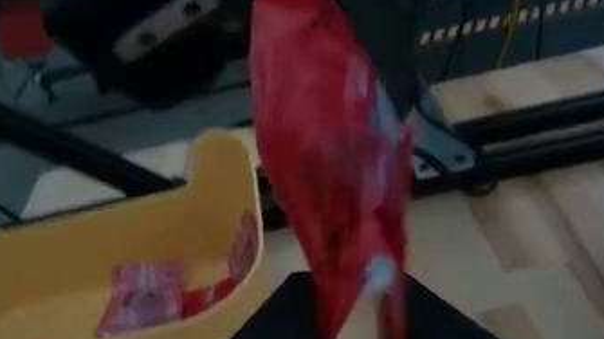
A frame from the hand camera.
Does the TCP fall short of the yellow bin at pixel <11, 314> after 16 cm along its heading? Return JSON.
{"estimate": true}
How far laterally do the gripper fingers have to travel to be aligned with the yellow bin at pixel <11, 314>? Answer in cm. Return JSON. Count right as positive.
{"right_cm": -23.1}
